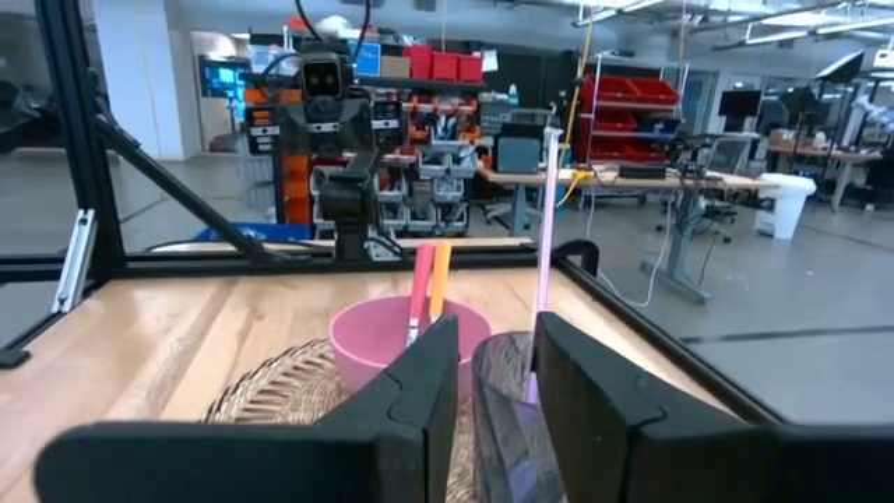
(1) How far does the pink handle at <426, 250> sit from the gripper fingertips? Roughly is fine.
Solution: roughly 40 centimetres
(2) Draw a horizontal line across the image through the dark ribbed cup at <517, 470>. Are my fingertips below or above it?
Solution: above
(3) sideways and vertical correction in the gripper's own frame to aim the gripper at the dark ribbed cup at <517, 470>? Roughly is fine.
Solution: 3 centimetres right and 15 centimetres down
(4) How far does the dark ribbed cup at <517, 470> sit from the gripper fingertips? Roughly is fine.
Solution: roughly 19 centimetres
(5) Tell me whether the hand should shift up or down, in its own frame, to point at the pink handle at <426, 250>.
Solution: down
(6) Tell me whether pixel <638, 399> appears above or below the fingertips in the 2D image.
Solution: below
